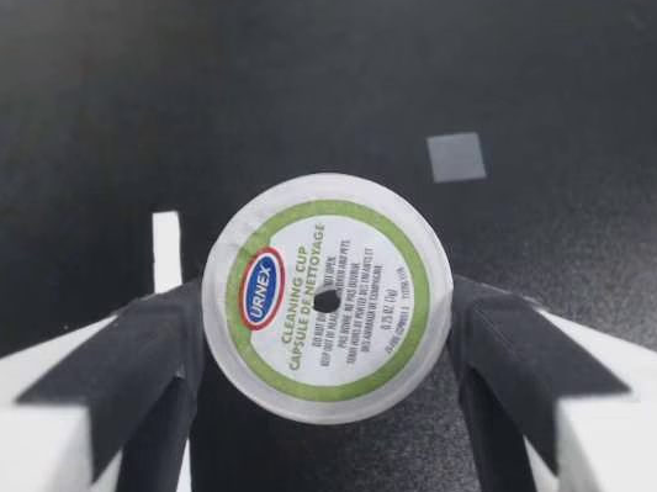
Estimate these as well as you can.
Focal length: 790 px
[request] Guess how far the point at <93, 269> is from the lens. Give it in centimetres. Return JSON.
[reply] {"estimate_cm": 26.3}
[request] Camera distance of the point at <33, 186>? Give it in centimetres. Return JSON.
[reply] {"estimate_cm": 27.3}
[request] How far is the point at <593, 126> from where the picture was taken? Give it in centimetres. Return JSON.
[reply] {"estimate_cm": 28.0}
